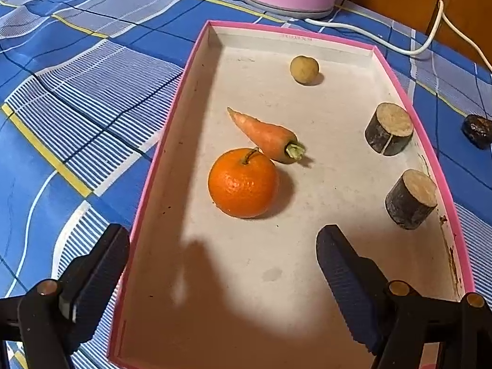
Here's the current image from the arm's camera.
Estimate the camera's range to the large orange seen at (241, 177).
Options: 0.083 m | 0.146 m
0.146 m
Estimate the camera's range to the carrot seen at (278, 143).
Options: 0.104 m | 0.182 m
0.182 m
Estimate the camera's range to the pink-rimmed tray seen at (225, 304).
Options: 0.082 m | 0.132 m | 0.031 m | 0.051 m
0.132 m
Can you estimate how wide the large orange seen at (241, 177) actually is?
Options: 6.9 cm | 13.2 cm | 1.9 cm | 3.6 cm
3.6 cm
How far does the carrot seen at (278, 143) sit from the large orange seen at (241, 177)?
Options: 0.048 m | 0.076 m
0.048 m
